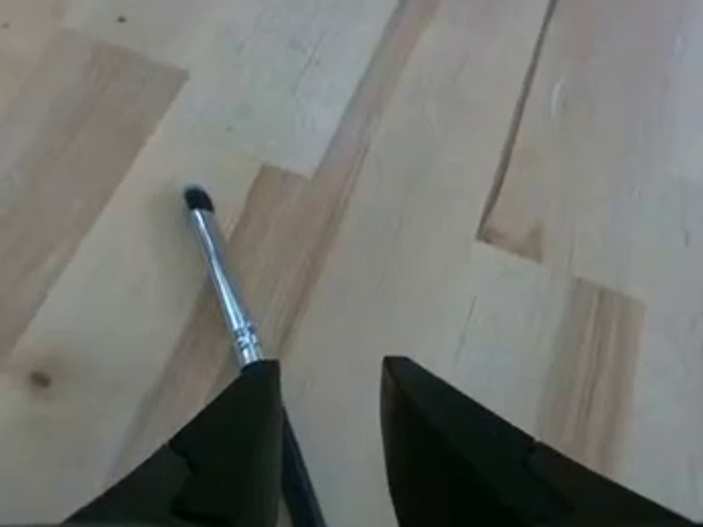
- the paintbrush at (x=225, y=298) depth from viewpoint: 148 millimeters
- lens-to-pixel (x=483, y=282) distance: 164 millimeters
- nearer item, pixel (x=282, y=41) vs pixel (x=661, y=353): Pixel (x=661, y=353)
- estimated depth of pixel (x=379, y=367): 149 millimeters
- distance from camera to pixel (x=633, y=404): 154 millimeters
- line length pixel (x=82, y=41) to the paintbrush at (x=225, y=298): 93 millimeters
- direct distance pixel (x=661, y=353)–pixel (x=483, y=282): 44 millimeters
